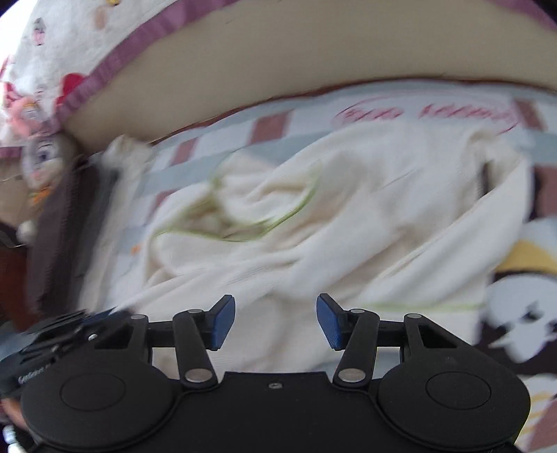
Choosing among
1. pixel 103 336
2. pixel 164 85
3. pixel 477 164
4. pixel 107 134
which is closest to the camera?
pixel 103 336

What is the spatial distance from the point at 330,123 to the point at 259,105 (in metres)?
0.158

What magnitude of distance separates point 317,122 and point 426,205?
7.43 inches

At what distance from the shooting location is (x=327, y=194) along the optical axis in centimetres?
24.5

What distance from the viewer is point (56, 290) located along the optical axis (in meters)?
0.341

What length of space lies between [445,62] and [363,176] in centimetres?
24.7

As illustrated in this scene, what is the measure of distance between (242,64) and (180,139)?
8.09 inches

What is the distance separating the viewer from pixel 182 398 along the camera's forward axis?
4.7cm

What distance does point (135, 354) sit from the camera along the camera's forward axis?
0.061 metres

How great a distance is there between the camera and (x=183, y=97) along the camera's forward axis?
45.4 cm

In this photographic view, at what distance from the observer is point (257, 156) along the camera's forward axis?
13.73 inches

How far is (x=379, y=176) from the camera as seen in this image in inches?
9.62

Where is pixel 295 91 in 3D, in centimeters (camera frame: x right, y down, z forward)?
(3.6, -25.3, 39.6)

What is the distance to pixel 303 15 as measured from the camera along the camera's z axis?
0.256 meters

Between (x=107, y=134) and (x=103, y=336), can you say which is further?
(x=107, y=134)

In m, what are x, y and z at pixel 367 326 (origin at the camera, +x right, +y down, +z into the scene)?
(0.032, 0.030, 0.081)

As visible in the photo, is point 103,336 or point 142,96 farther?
point 142,96

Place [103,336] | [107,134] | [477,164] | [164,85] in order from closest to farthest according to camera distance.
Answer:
[103,336]
[477,164]
[164,85]
[107,134]

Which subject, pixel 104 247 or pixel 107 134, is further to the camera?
pixel 107 134

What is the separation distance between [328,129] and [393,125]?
8.9 cm

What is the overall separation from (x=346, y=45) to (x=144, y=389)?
416 mm

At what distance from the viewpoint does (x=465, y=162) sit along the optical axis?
0.683ft

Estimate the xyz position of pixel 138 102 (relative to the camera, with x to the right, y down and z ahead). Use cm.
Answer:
(-30.5, -30.7, 46.9)
